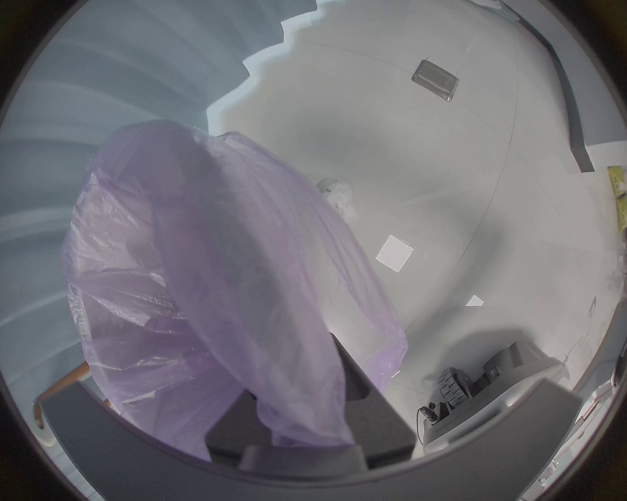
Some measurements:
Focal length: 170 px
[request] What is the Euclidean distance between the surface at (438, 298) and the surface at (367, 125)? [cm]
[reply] 47.0 cm
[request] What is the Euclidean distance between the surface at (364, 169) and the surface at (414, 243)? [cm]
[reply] 21.2 cm
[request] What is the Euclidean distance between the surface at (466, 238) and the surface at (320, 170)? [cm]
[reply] 40.6 cm
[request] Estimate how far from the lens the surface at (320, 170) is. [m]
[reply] 0.381 m
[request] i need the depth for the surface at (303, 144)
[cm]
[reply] 37.6 cm
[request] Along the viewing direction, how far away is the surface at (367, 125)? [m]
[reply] 0.336 m
